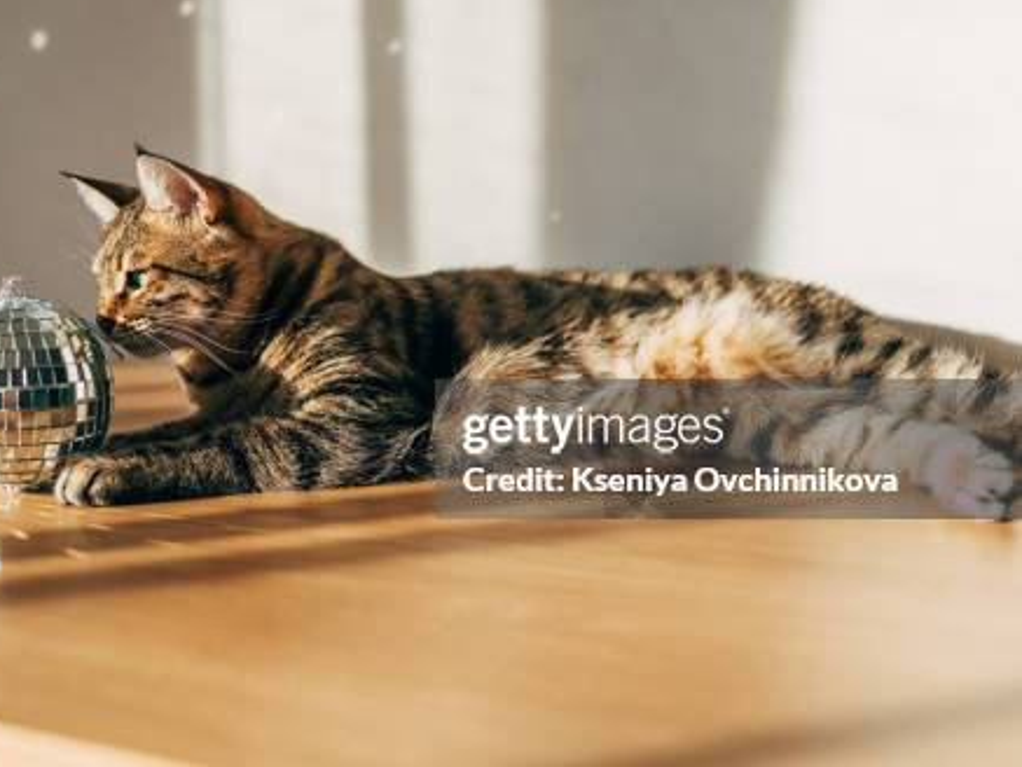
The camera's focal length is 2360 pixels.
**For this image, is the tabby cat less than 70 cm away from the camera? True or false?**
False

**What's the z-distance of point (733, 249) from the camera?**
Looks like 121.7 cm.

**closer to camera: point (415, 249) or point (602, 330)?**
That's point (602, 330).

